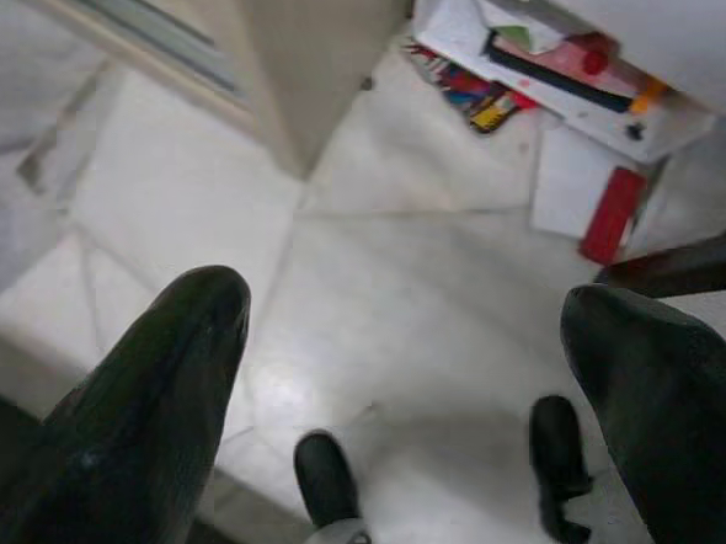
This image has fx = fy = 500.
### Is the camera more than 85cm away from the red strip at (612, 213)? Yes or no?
no

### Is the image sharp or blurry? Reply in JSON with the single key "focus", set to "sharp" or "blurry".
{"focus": "blurry"}

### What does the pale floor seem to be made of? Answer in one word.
Marble

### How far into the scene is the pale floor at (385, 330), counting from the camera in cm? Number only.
66.7

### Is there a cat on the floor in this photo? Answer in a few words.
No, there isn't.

